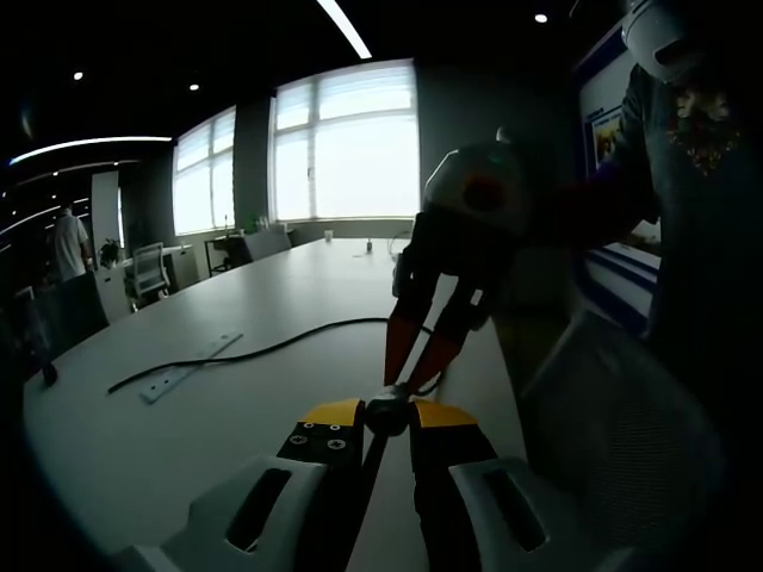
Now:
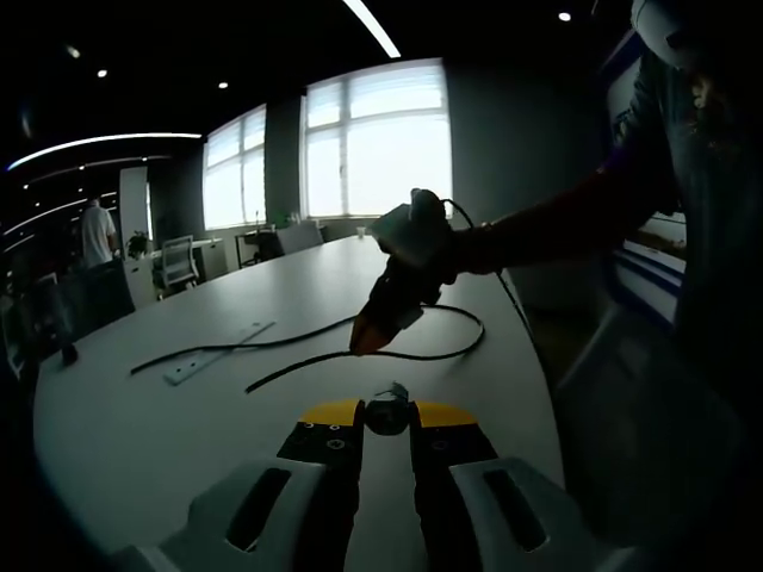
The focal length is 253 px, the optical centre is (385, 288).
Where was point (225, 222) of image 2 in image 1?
[195, 227]
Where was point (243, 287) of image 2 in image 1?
[215, 296]
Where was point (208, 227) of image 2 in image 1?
[178, 232]
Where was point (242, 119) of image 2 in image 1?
[212, 122]
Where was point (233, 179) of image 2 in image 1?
[202, 183]
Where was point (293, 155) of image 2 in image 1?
[262, 158]
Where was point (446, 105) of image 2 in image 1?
[415, 106]
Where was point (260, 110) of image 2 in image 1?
[230, 112]
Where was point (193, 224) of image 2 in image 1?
[164, 230]
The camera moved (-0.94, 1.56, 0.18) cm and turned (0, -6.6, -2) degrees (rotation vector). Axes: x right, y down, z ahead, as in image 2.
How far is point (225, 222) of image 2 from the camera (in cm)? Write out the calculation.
Match in image 1: (195, 227)
Lens distortion: too large to triangulate
Depth by eye: about 383.8 cm
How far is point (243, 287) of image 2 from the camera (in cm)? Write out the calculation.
Match in image 1: (215, 296)
Lens distortion: too large to triangulate
Depth by eye: about 82.8 cm
